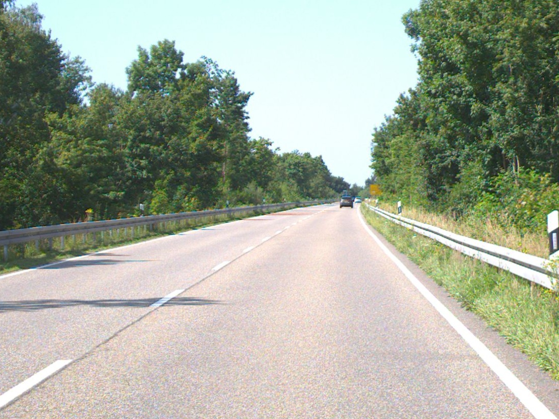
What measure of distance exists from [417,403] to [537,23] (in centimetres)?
4259

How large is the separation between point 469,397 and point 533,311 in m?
4.99

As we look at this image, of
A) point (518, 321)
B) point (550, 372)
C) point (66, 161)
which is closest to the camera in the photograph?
point (550, 372)

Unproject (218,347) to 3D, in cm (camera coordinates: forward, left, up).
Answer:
(1745, 61, -137)

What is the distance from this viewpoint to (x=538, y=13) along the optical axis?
2163 inches

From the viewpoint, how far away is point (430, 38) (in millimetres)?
76418

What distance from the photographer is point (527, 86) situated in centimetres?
5563

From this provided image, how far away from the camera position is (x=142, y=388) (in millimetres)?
13906

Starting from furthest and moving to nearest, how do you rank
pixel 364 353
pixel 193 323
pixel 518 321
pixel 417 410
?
1. pixel 193 323
2. pixel 518 321
3. pixel 364 353
4. pixel 417 410

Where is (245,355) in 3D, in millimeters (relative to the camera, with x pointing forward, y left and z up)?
(16572, 318, -1380)

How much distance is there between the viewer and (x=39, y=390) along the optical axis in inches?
542

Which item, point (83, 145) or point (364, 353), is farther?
point (83, 145)

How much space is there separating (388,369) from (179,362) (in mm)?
2025

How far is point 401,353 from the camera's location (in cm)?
1688

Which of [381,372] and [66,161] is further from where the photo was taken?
[66,161]

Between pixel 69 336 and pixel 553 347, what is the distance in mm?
5785

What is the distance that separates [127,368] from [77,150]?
2296 inches

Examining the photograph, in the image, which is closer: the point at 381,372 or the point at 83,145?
the point at 381,372

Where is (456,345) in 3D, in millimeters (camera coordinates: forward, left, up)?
(17725, -1792, -1378)

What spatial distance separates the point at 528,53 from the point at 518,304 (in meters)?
36.6

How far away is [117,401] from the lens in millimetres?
12936

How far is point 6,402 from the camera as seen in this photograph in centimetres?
1285

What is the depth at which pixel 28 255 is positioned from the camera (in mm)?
39118
